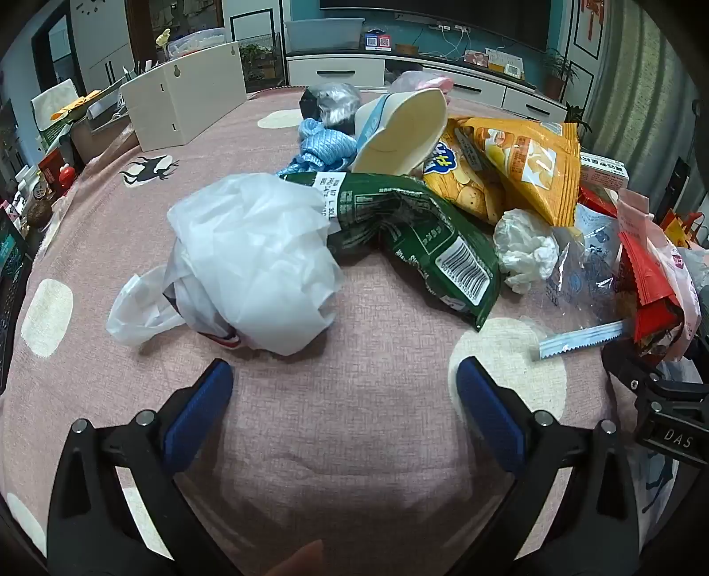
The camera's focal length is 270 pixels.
Quick one: the spot at (177,148) or the spot at (523,389), which is farther out from the camera?
A. the spot at (523,389) B. the spot at (177,148)
Answer: B
Looking at this photo, what's the depth of the spot at (316,191)?
A. 21.4 cm B. 9.8 cm
Answer: B
Depth reading at the spot at (317,59)?
A. 79.8 cm B. 122.6 cm
Answer: B
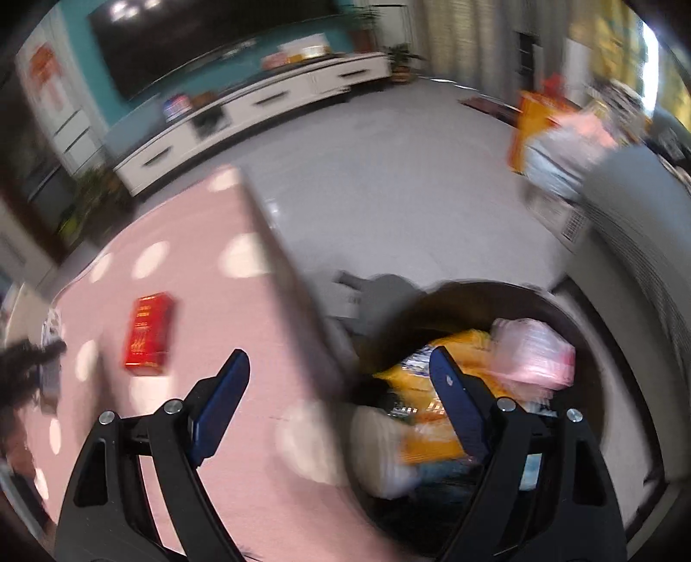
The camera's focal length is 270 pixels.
Quick one: the spot at (467,106) or the spot at (248,309), which is farther out from the camera?
A. the spot at (248,309) B. the spot at (467,106)
Answer: B
Looking at this photo, what's the depth of the spot at (276,110)?
A. 145.2 cm B. 262.7 cm
Answer: A
Depth reading at the spot at (224,168)?
A. 42.2 cm B. 21.8 cm C. 81.6 cm D. 157.7 cm
Answer: A
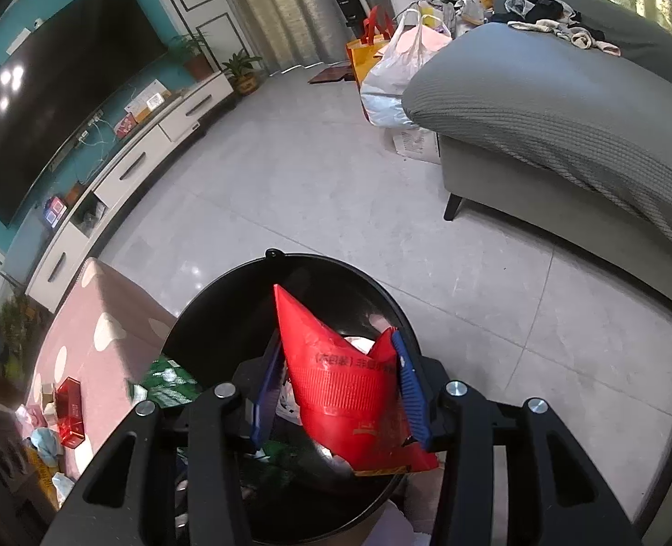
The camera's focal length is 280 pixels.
Quick one: the spot at (378,206) or the spot at (297,325), which is farther out from the camera?
A. the spot at (297,325) B. the spot at (378,206)
Answer: B
Looking at this photo, what's the depth of the spot at (355,134)?
A. 103.6 cm B. 211.1 cm
Answer: A
Depth reading at the spot at (122,393)?
A. 44.9 cm B. 21.4 cm C. 94.1 cm D. 197.5 cm
Answer: B
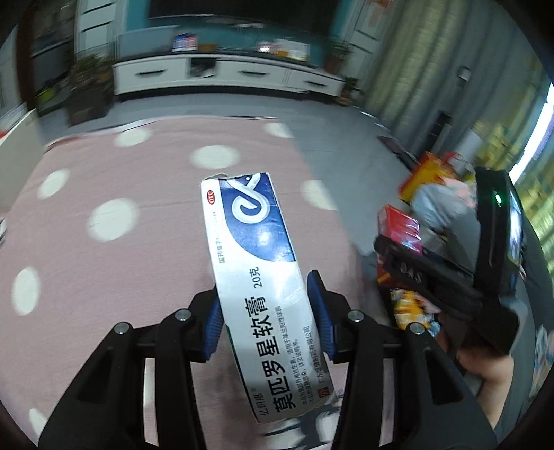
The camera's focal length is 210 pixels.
Quick one: the spot at (140,306) or the spot at (106,173), which is farther out from the camera?
A. the spot at (140,306) B. the spot at (106,173)
Answer: B
Looking at this photo, what's the depth of the spot at (289,115)?
A. 14.7 cm B. 68.8 cm C. 31.8 cm D. 148.8 cm
Answer: D
Depth reading at the spot at (329,191)?
A. 30.7 cm B. 184.3 cm C. 101.5 cm D. 55.9 cm
Answer: C
